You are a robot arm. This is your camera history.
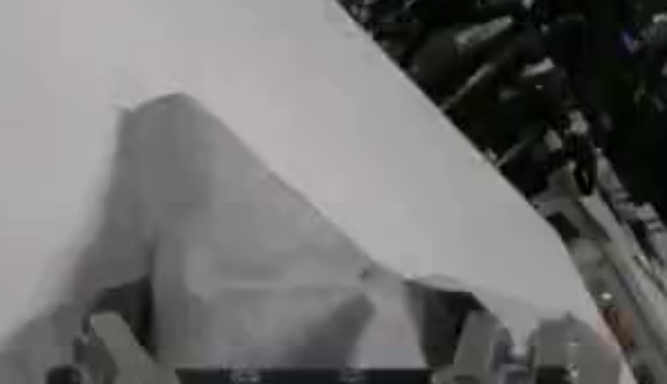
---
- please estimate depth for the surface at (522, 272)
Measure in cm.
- 69.0cm
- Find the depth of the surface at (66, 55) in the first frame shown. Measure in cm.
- 25.2cm
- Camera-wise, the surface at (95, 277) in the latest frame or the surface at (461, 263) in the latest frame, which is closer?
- The surface at (95, 277) in the latest frame
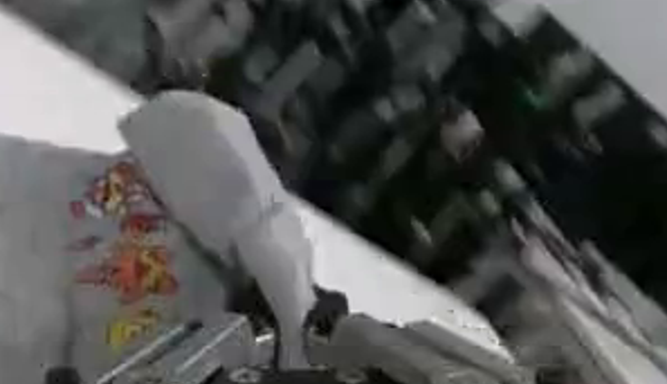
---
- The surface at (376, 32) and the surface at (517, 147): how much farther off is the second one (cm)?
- 39.5cm
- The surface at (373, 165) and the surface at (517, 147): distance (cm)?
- 39.0cm
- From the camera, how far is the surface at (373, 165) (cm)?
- 149.2cm
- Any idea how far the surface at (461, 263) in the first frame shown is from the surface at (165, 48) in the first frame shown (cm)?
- 29.5cm
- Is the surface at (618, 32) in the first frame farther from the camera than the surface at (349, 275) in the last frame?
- Yep
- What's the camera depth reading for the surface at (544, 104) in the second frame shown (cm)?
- 166.7cm
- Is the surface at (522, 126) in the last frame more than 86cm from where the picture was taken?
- Yep
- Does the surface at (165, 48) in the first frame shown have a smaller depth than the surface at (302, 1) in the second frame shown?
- Yep
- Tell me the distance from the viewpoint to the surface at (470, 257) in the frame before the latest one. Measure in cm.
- 57.1cm
